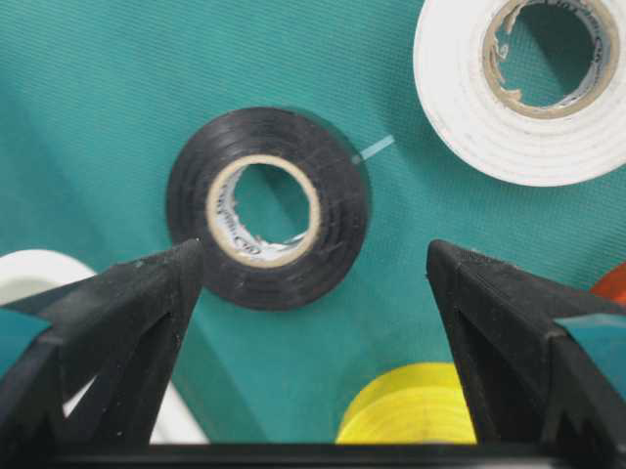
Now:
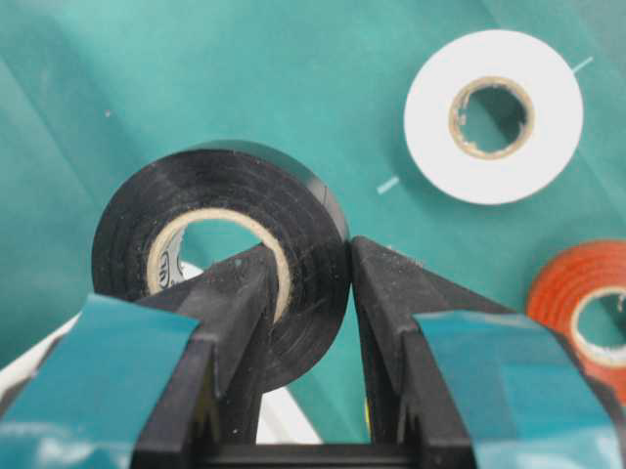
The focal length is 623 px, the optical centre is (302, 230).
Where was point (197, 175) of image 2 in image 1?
moved
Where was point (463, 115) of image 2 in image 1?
[505, 45]
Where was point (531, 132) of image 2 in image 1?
[611, 79]
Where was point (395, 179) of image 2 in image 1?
[389, 137]
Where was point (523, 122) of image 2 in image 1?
[597, 61]
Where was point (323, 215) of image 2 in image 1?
moved
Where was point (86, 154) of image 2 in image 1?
out of view
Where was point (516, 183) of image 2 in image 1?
[581, 156]
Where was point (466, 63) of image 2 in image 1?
out of view
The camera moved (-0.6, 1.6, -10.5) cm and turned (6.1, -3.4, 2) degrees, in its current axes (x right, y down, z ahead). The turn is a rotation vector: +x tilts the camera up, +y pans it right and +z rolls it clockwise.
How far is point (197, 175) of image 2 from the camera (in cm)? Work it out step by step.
Match in image 1: it moved, so can't triangulate
Estimated depth: about 15.2 cm
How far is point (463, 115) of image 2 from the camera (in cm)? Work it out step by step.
Match in image 1: (505, 45)
Lens distortion: small
Without the rotation = (505, 45) rotated by (-6.1, 3.4, -2) degrees = (535, 105)
Shift in x = 535 - 463 = 72 px
Pixels from centre = 535 - 302 = 233 px
Depth = (focal length * move right - pixels from centre * move ahead) / shift = (623 * (-0.6) - 233 * (-10.5)) / 72 = (-373.8 - (-2446.5)) / 72 = 2072.7 / 72 = 28.8 cm
